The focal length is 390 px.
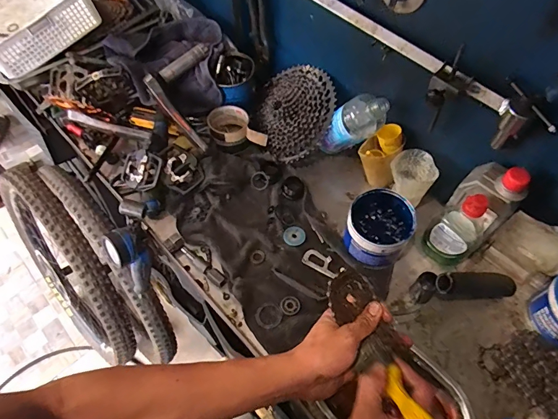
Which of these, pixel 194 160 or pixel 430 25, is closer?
pixel 430 25

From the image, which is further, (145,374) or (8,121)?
(8,121)

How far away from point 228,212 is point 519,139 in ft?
1.523

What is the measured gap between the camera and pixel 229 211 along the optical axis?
0.710 metres

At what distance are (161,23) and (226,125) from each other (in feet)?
0.984

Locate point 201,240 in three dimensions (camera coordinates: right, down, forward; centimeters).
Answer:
(-13.2, 5.2, 66.6)

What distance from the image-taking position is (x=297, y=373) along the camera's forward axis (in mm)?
416

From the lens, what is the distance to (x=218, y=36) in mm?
826

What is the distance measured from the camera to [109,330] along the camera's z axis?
3.324ft

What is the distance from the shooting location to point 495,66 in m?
0.489

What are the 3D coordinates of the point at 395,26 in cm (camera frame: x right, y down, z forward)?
(16.9, -26.4, 56.4)

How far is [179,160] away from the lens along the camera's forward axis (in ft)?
2.348

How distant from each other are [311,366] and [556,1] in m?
0.476

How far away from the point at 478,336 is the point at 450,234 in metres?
0.159

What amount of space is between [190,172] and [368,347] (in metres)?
0.435

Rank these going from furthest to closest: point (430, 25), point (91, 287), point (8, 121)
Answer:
point (8, 121), point (91, 287), point (430, 25)

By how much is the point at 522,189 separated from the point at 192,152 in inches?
21.22

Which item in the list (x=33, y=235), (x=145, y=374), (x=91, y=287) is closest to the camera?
(x=145, y=374)

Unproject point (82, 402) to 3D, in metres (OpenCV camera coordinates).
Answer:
(-0.173, 0.170, 0.343)

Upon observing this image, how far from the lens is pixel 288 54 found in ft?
2.527

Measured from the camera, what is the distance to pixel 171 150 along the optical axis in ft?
2.404

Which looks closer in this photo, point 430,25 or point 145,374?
point 145,374

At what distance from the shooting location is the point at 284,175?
0.740m
